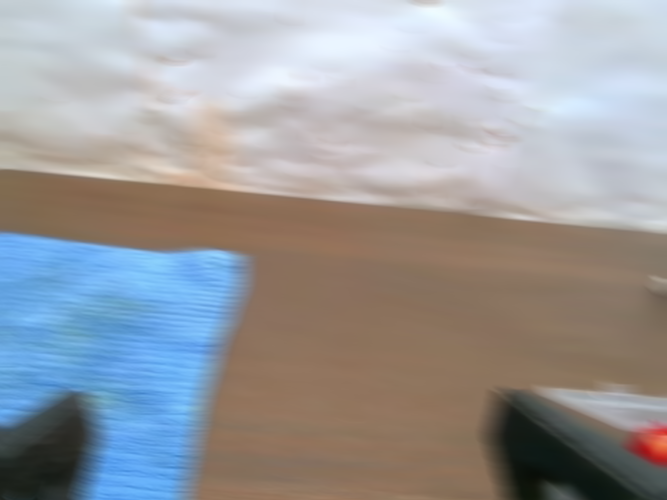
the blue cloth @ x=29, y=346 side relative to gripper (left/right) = left
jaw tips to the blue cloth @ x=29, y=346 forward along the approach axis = 18.4 cm
